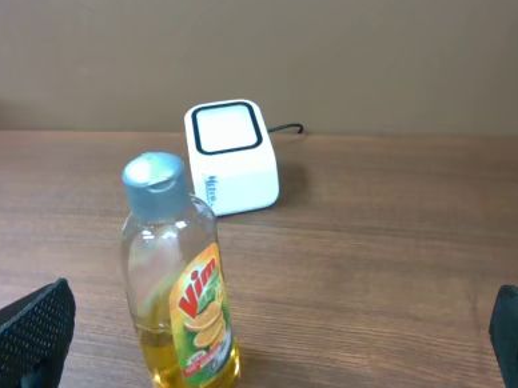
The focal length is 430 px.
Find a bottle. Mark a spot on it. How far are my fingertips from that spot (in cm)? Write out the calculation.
Where the fingertips would meet: at (281, 305), depth ≈ 9.5 cm
Bottle: at (170, 242), depth ≈ 22.9 cm
Ahead = object depth - fingertip depth = 22.9 - 9.5 = 13.4 cm
Right of the fingertips ≈ -5.9 cm
Down from the fingertips ≈ 1.6 cm
Total distance = sqrt(ahead^2 + right^2 + down^2) = sqrt(13.4^2 + (-5.9)^2 + 1.6^2) = 14.7 cm
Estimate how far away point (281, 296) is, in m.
0.354
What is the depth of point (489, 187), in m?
0.478
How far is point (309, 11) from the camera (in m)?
0.567
